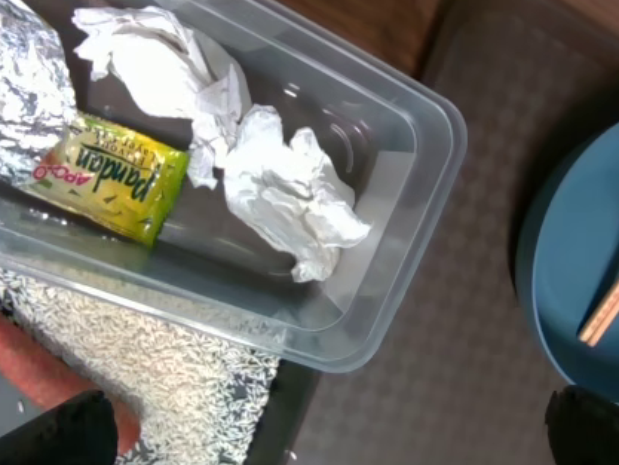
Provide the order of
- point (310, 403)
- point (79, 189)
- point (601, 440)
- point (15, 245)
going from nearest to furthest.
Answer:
point (601, 440) → point (15, 245) → point (79, 189) → point (310, 403)

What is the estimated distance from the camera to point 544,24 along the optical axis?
0.311 meters

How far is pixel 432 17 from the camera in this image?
30.1 cm

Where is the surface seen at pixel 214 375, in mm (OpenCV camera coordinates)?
(-59, 89, 302)

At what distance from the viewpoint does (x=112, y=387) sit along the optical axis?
0.289m

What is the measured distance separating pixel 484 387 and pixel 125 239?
26.7 cm

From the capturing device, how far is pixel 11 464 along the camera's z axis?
0.067 m

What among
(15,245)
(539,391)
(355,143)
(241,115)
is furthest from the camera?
(539,391)

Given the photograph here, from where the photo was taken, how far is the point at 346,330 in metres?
0.232

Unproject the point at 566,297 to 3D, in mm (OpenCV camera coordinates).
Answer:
(190, 48, 346)

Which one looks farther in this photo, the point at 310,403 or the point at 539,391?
the point at 539,391

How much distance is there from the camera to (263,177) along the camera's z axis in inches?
10.24

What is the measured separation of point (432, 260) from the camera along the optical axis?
0.324 metres

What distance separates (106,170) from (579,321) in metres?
0.340

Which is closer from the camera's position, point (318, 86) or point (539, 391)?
point (318, 86)

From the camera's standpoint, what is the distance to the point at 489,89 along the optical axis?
0.313 meters

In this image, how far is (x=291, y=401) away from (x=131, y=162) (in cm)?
18.0

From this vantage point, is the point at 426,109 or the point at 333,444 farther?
the point at 333,444

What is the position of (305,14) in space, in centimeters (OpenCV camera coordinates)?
(-0.2, -12.8, 28.6)

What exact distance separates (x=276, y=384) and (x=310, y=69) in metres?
0.196

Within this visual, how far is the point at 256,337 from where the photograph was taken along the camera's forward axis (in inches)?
8.24

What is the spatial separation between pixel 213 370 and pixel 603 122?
31.7 centimetres

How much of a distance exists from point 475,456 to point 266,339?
0.238 m
